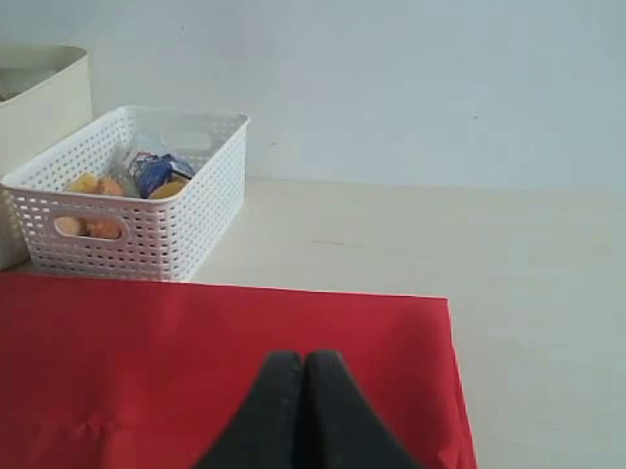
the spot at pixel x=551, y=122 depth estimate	648 mm
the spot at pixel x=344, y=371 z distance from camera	106 mm
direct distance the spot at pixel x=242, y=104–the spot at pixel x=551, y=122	318 mm
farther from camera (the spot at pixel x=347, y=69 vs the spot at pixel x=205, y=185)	The spot at pixel x=347, y=69
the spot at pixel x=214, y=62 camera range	659 mm
